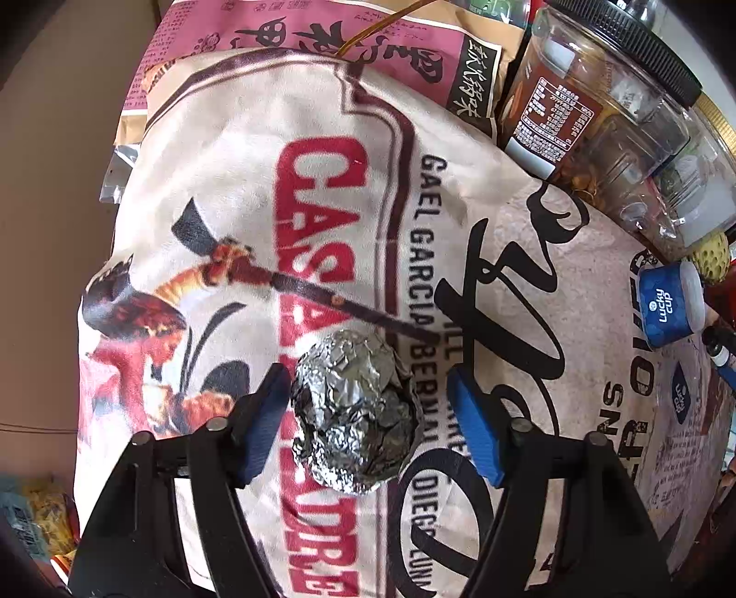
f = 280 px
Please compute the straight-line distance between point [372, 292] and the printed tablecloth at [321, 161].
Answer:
My estimate is 6.3 centimeters.
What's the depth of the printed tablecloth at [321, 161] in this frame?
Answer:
Close to 10.1 centimeters.
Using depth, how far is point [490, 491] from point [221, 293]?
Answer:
~16.4 centimeters
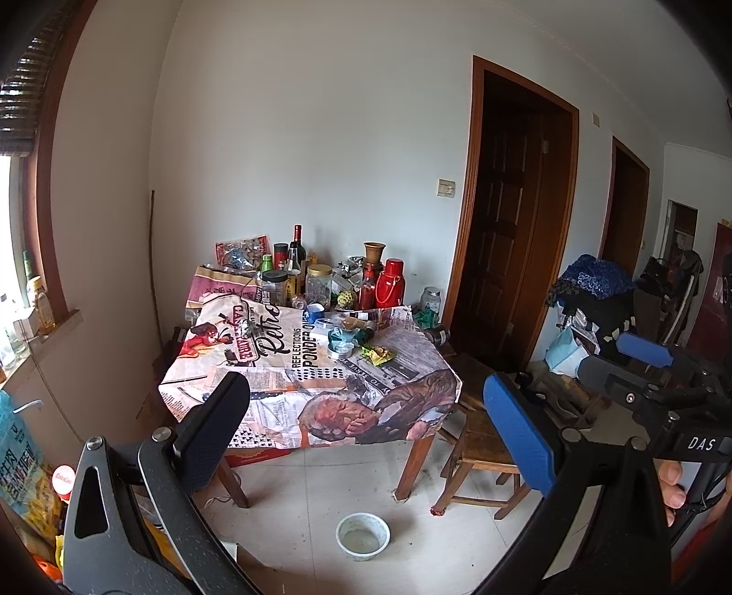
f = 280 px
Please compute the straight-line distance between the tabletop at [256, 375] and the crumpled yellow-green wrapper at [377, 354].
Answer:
My estimate is 32.4 centimeters.
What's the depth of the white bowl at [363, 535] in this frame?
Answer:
Close to 78.4 centimeters.
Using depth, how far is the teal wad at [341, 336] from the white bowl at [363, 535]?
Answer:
~81.0 centimeters
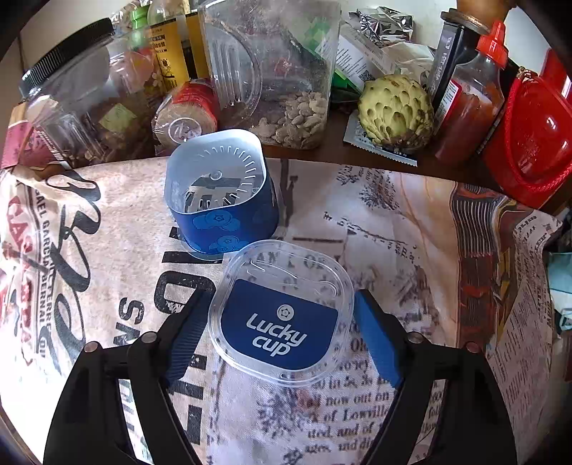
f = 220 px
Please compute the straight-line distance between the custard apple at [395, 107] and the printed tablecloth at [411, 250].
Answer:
My estimate is 11.9 centimeters.
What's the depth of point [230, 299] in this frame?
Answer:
Close to 11.2 centimeters.
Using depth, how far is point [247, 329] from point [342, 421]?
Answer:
~7.3 centimeters
